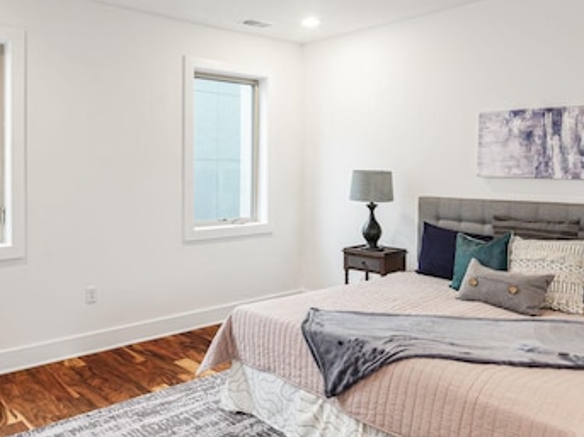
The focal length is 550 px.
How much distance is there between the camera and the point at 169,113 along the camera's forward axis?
444 centimetres

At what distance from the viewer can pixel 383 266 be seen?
175 inches

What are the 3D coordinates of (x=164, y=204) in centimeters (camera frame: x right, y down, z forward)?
(-104, -11, 447)

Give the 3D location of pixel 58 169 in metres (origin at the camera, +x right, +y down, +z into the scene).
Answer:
(-1.65, -0.35, 3.86)

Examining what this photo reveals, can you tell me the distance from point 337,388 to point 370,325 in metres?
0.41

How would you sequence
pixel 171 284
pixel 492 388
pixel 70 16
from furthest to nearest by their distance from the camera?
pixel 171 284
pixel 70 16
pixel 492 388

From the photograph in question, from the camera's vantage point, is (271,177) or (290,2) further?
(271,177)

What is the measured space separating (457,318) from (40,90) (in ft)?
10.0

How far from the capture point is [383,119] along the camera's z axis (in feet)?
15.5

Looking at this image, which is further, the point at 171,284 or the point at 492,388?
the point at 171,284

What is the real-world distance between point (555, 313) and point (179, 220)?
113 inches

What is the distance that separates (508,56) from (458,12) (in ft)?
1.83

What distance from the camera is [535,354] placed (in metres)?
2.30

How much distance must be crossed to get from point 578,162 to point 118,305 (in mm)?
3431

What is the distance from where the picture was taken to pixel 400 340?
2450 mm

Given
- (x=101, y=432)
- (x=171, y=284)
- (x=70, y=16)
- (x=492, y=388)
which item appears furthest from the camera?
(x=171, y=284)

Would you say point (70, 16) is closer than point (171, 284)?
Yes

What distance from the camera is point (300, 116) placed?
541 cm

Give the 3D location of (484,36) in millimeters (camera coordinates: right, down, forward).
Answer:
(1413, -1342, 4022)

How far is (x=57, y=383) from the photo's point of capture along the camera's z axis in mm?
3544

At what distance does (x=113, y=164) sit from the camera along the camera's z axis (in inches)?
163

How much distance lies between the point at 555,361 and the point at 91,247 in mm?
3169

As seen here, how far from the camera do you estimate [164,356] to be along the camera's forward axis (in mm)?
4063
